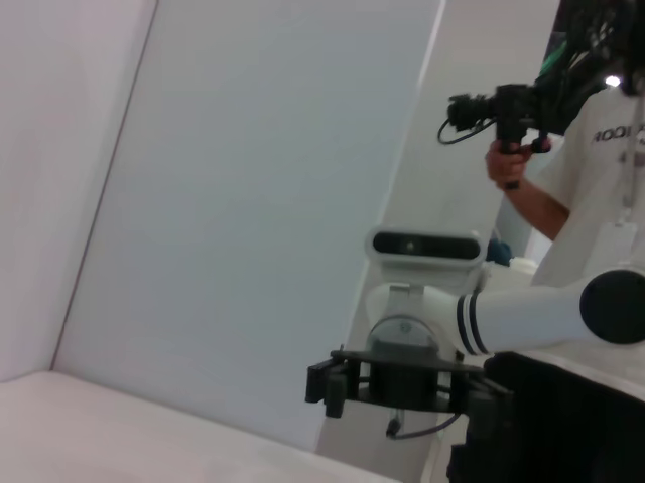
> Checking: how far is the spot at pixel (121, 188) from my camera right now?
A: 820 mm
B: 530 mm
C: 1269 mm
D: 1964 mm
A
> What's the range from the camera to the spot at pixel (272, 174)?
A: 827 mm
B: 477 mm
A
> Need depth of the spot at pixel (461, 71) from the camera.
A: 6080 mm
B: 3337 mm
C: 1831 mm
C
> nearer the camera? the spot at pixel (275, 258) or the spot at pixel (495, 65)
A: the spot at pixel (275, 258)
B: the spot at pixel (495, 65)
A
> Can you tell if the spot at pixel (240, 309) is more than 2000 mm away from the camera?
A: No
B: Yes
A
> what is distance of the spot at pixel (369, 177) to the camera
A: 834 mm
B: 1502 mm
C: 2705 mm
D: 4870 mm
A
